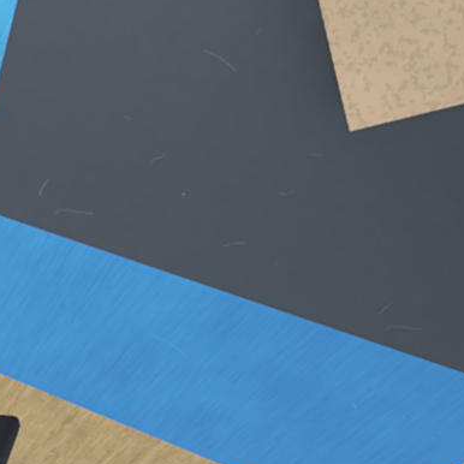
Operator: From the fingertips, how far forward (along the gripper axis) is the spot at pixel (291, 164)? A rough figure will do. Reply in plain English.
Robot: Close to 10 in.
Operator: How far does the TCP still need to travel forward to reach the level of the box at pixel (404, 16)? A rough figure will do. Reply in plain English.
Robot: About 8 in.
Operator: Tell me which is closer to the gripper: the spot at pixel (130, 339) or the spot at pixel (303, 426). Reply in plain English.
Robot: The spot at pixel (130, 339) — that one's closer.
Operator: need to line the fingers up with the box, which way, left or right? Reply in plain English.
Robot: The box? right.
